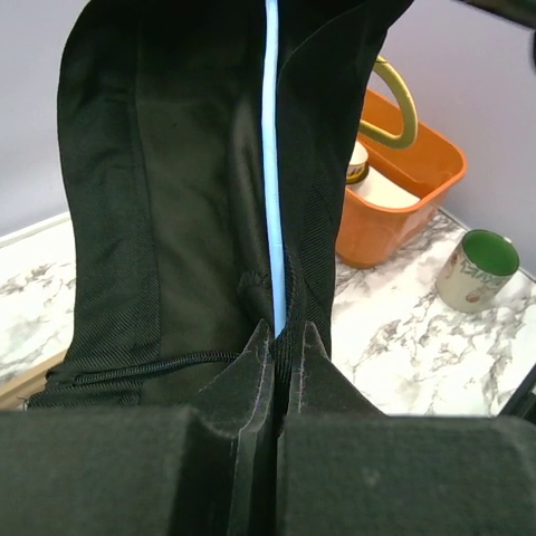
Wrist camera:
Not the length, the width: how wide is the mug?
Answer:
A gripper closing on the mug needs an opening of about 9.9 cm.
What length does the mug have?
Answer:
Based on the photo, the length of the mug is estimated at 14.6 cm.
